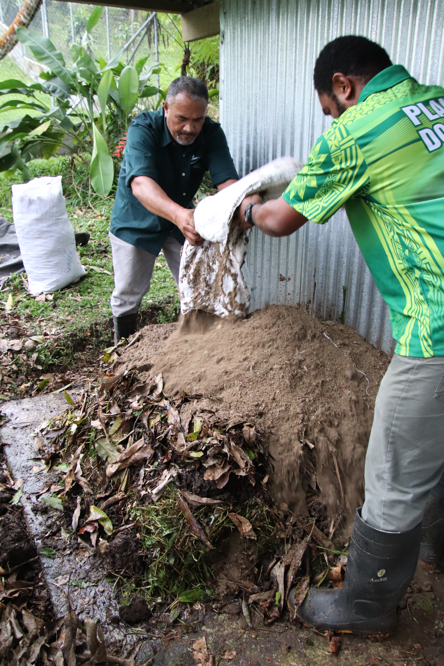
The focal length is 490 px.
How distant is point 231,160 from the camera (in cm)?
375

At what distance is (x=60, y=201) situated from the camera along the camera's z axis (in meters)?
5.32

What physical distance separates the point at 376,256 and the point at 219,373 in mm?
1126

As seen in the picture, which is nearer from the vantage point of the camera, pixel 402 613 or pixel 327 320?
pixel 402 613

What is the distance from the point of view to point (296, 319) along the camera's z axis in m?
2.91

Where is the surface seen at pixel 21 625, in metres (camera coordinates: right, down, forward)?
(-0.85, 1.24, 2.09)

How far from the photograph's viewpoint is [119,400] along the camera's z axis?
9.59 feet

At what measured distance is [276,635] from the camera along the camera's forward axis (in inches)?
81.7

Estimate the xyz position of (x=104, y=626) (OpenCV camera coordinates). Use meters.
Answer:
(-0.51, 1.28, 2.14)

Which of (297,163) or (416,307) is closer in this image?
(416,307)

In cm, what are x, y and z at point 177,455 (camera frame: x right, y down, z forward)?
(-22, 60, 242)

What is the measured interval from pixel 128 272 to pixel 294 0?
227 cm

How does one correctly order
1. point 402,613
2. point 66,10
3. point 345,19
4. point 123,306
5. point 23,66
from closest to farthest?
point 402,613, point 345,19, point 123,306, point 66,10, point 23,66

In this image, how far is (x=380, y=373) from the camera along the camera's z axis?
9.20 ft

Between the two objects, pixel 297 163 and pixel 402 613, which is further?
pixel 297 163

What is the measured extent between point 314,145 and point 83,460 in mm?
2112

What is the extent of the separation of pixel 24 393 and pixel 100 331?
1021mm

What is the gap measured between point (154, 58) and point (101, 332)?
9.14 metres

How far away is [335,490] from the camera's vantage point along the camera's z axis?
7.98 ft

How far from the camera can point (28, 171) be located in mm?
7324

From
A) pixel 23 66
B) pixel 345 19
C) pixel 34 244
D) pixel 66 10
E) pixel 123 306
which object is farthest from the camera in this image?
pixel 23 66

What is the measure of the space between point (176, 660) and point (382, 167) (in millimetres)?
2043

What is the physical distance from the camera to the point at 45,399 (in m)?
3.93
